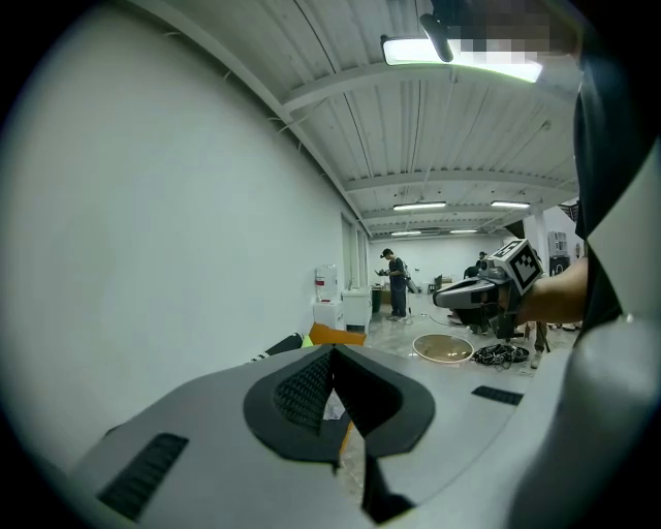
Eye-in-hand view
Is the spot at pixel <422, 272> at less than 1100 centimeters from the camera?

yep

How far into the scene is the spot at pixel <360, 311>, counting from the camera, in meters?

Looks like 2.998 meters.

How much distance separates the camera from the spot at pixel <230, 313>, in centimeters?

Roughly 88.0 centimeters.

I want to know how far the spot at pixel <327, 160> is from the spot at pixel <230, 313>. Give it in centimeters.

Roughly 244.2 centimeters.

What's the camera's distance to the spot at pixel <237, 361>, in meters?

It's 0.855 meters away.

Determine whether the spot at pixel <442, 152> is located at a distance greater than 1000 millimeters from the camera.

yep

